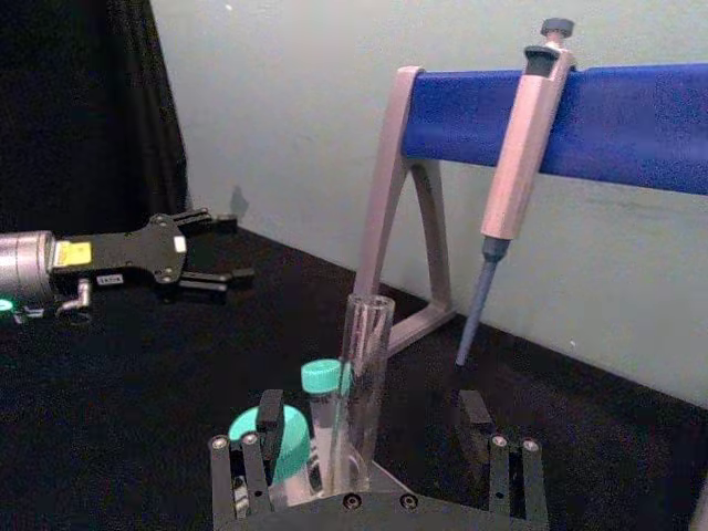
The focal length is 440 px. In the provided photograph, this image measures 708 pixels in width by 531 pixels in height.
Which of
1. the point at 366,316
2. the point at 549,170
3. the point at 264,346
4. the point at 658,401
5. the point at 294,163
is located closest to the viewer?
the point at 366,316

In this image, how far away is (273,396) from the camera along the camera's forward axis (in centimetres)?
15.5

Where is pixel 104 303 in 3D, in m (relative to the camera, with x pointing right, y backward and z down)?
(-0.322, -0.564, 0.049)

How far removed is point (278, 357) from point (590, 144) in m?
0.33

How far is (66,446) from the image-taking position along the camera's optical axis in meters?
0.34

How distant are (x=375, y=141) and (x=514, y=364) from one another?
1.028ft

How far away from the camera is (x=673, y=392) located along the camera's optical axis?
0.39 meters

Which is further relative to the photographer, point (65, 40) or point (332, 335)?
point (65, 40)

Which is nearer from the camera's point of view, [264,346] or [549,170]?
[549,170]

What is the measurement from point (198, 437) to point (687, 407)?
0.41 metres

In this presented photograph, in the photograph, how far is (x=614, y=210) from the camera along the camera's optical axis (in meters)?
0.38

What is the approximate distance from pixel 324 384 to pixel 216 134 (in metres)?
0.72

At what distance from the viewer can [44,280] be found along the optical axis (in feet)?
1.05

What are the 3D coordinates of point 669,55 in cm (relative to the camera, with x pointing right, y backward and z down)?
(23.8, -32.2, -15.7)

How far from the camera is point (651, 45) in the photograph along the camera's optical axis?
329mm

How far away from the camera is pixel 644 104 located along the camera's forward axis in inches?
9.81

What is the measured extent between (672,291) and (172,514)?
0.42 m

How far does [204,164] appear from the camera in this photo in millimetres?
893

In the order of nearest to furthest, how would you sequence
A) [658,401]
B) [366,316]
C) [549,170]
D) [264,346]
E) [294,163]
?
1. [366,316]
2. [549,170]
3. [658,401]
4. [264,346]
5. [294,163]

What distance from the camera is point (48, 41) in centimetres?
76.8

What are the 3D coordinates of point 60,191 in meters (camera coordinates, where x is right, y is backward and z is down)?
(-0.569, -0.844, -0.145)

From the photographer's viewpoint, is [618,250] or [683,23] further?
[618,250]

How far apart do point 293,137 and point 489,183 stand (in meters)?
0.33
